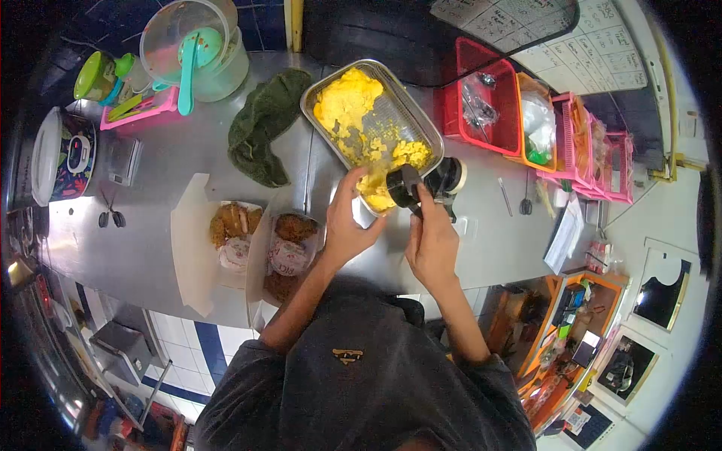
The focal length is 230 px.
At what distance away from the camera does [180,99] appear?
24.4cm

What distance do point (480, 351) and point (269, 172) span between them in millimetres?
539

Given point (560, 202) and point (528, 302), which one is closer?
point (560, 202)

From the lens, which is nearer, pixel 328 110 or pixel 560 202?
pixel 328 110

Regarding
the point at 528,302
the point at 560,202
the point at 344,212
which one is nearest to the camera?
the point at 344,212

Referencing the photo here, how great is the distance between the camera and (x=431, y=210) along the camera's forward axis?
291 millimetres

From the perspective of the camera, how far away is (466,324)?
34.1cm

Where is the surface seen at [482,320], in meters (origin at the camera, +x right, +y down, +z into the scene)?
(1.064, 0.853, 1.715)

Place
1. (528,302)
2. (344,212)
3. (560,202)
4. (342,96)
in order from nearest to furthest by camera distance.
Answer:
(344,212)
(342,96)
(560,202)
(528,302)

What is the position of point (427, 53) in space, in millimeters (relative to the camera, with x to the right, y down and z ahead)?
(183, -481, 502)

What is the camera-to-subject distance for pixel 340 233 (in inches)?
13.38

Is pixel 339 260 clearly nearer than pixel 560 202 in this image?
Yes

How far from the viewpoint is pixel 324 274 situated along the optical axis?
0.358m

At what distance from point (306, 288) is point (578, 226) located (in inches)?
47.08

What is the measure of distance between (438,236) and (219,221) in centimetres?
40.4

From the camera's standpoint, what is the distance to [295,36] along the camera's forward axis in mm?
355

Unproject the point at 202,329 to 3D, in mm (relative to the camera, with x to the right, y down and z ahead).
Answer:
(-1182, 779, 1284)

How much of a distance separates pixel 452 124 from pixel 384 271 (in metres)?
0.394

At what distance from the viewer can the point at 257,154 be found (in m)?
0.431

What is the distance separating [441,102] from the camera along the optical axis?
20.20 inches

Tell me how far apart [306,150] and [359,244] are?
0.255m

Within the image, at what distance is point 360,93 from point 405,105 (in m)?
0.104

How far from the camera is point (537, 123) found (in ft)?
1.624
